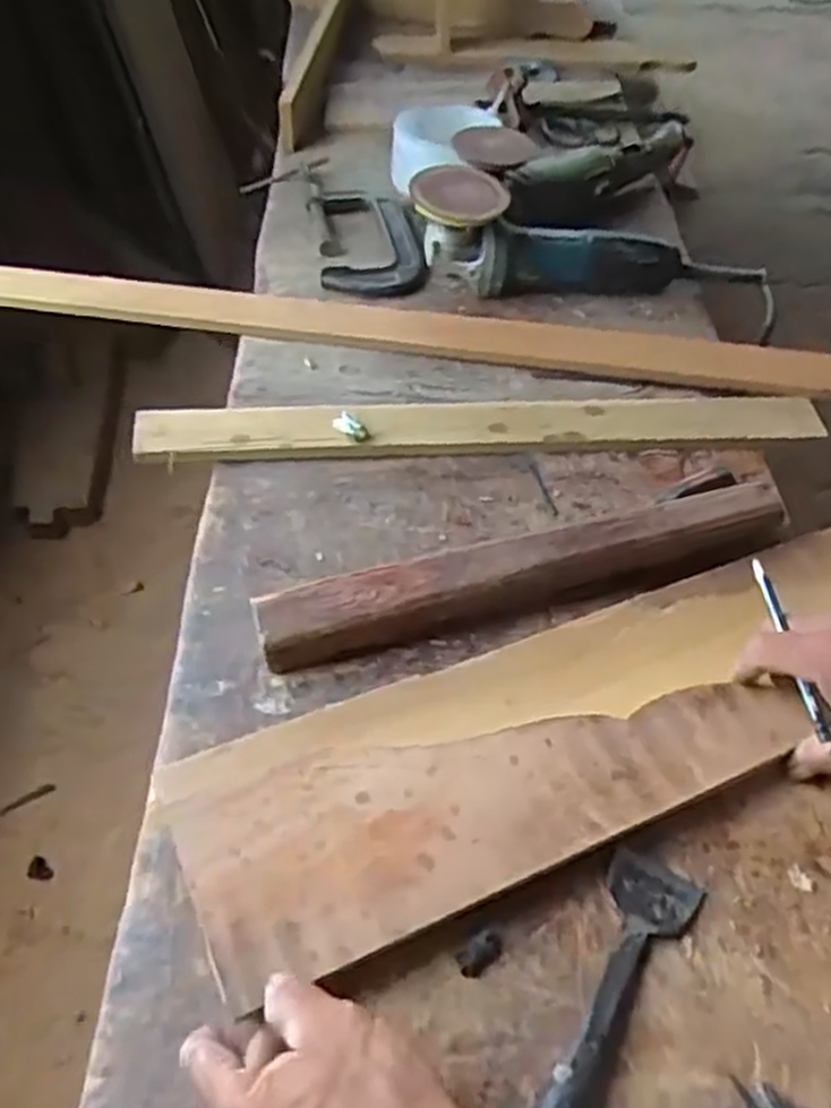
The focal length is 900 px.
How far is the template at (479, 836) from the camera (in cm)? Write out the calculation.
Edge pixels: (205, 946), (785, 689)
Real size ≈ 38.3 cm
Size in pixels = √((785 − 205)² + (946 − 689)²) = 634 px
Depth = focal length × real size ÷ size in pixels = 900 × 38.3 ÷ 634 = 54.4 cm
